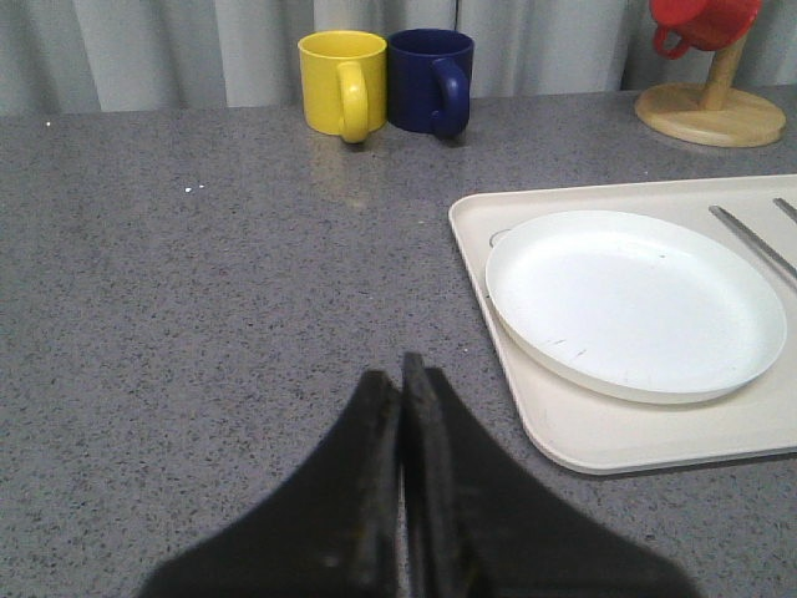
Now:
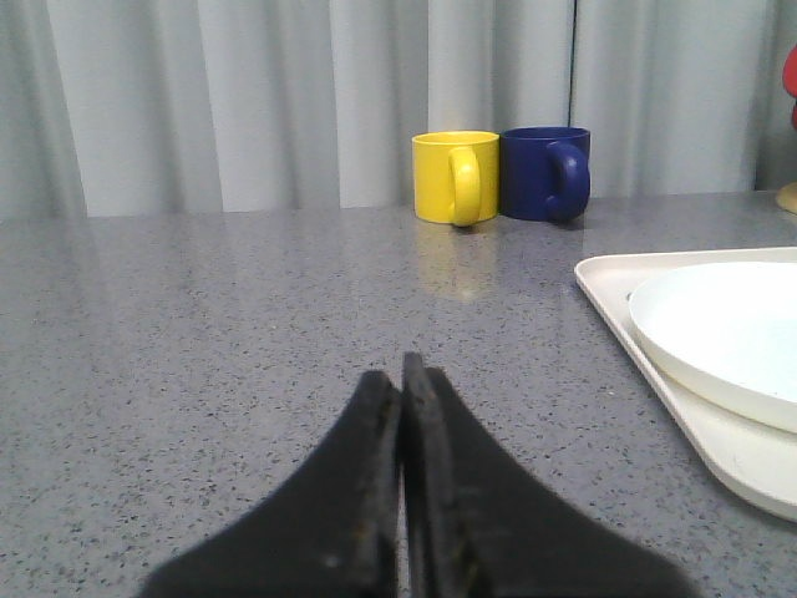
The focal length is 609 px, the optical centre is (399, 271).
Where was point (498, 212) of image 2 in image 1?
[387, 120]
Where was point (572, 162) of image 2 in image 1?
[453, 83]
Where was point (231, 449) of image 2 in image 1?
[155, 429]
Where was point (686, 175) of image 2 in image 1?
[562, 75]
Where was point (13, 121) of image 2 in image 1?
out of view
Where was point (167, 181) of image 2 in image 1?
[33, 78]
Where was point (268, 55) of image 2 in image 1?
out of view
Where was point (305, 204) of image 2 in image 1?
[190, 102]
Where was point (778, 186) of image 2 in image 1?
[641, 86]
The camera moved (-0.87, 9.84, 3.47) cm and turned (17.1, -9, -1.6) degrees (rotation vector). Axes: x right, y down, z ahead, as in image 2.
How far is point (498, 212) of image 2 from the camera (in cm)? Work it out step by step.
Match in image 1: (387, 120)
Lens distortion: small
Without the rotation = (387, 120) rotated by (-17.1, 9, 1.6) degrees = (485, 306)
Parallax in y = 306 − 212 = 94 px
Pixels from centre = 306 − 271 = 35 px
Depth = (focal length × move down − pixels from centre × move ahead) ÷ parallax = (609 × 9.84 − 35 × 3.47) ÷ 94 = (5992.56 − 121.45) ÷ 94 = 5871.11 ÷ 94 = 62.5 cm
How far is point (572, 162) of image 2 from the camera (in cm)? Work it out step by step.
Match in image 1: (453, 83)
Lens distortion: small
Without the rotation = (453, 83) rotated by (-17.1, 9, 1.6) degrees = (550, 271)
Parallax in y = 271 − 162 = 109 px
Pixels from centre = 271 − 271 = 0 px
Depth = (focal length × move down − pixels from centre × move ahead) ÷ parallax = (609 × 9.84 − 0 × 3.47) ÷ 109 = (5992.56 − 0) ÷ 109 = 5992.56 ÷ 109 = 55.0 cm
